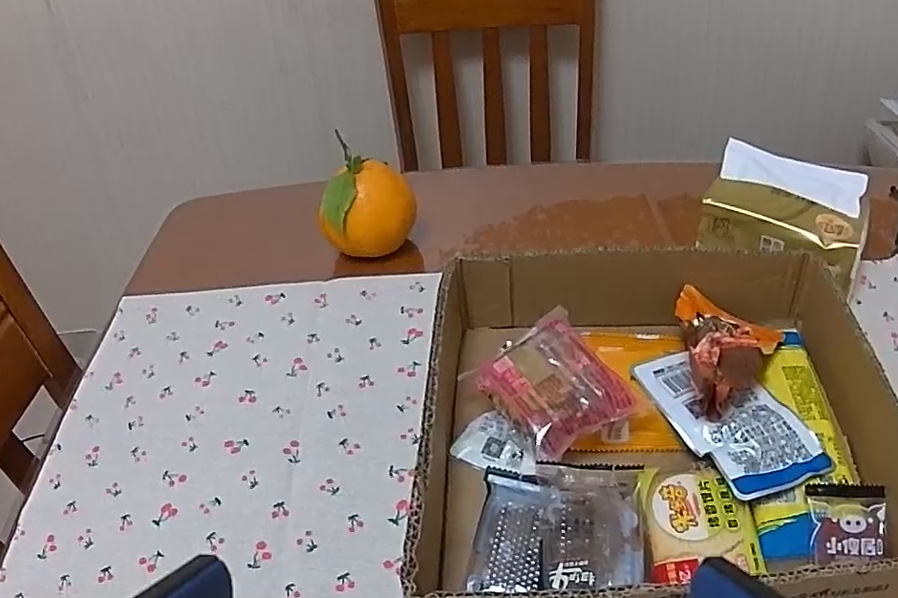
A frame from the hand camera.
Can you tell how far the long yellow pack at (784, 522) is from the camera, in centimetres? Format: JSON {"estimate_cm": 33.6}
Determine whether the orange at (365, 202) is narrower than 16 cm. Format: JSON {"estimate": true}
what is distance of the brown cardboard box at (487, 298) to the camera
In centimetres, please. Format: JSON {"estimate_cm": 47.3}
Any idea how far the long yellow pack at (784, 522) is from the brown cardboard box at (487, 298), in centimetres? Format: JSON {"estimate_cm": 24.0}
